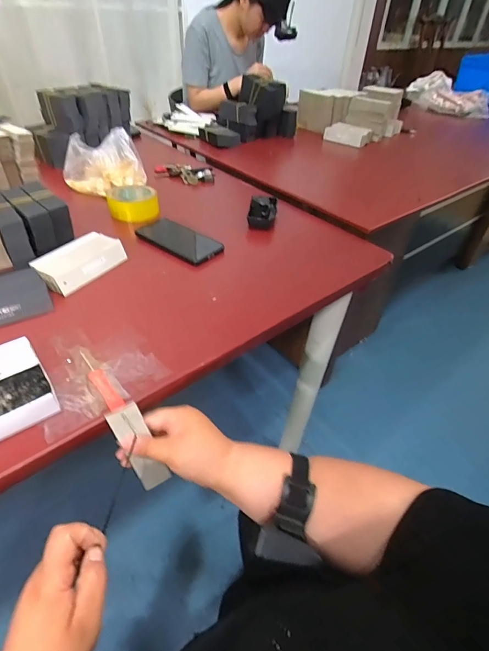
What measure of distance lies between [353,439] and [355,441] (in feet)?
0.10

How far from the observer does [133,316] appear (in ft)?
1.61

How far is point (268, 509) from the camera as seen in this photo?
1.212 feet

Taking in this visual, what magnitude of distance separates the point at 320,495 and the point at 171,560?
73.2cm

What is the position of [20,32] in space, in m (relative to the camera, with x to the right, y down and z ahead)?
(-0.891, -1.169, 1.418)

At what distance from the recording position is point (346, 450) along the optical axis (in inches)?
49.40

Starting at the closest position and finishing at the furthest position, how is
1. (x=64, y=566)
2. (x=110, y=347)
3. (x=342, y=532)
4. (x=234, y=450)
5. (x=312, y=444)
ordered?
(x=64, y=566)
(x=342, y=532)
(x=234, y=450)
(x=110, y=347)
(x=312, y=444)

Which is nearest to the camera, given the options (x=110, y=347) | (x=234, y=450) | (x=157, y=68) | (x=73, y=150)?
(x=234, y=450)

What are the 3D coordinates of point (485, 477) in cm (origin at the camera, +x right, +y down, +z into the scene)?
(83.8, 52.7, 123.6)

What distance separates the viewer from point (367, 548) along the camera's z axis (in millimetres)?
346

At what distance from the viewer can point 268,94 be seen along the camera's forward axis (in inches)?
38.32

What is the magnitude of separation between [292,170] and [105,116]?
0.63 m

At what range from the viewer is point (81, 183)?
0.78 m

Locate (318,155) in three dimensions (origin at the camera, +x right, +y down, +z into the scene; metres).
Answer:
(0.243, -0.560, 1.170)

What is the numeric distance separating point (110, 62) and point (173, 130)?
3.007ft

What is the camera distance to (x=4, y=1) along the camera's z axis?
1.35 meters

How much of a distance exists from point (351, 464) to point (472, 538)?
12.6cm

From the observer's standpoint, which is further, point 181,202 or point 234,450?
point 181,202

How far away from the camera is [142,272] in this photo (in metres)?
0.57

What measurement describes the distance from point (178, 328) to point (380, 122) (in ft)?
3.30

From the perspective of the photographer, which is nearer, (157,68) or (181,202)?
(181,202)

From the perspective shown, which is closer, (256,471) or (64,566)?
(64,566)

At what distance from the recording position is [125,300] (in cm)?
51.8
